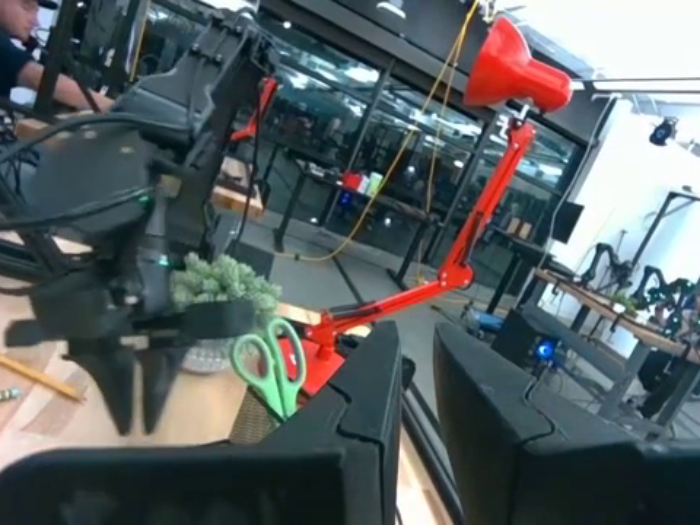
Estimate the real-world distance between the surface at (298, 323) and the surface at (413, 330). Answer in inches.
118.7

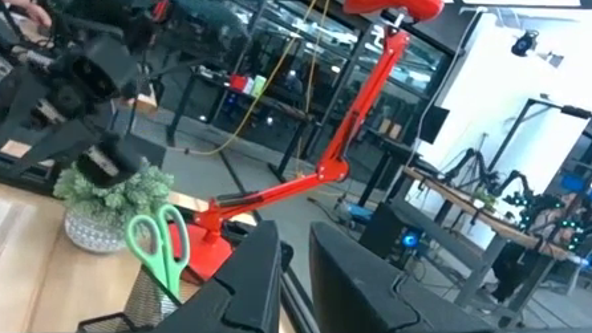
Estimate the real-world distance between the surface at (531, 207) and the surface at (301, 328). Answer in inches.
133.6

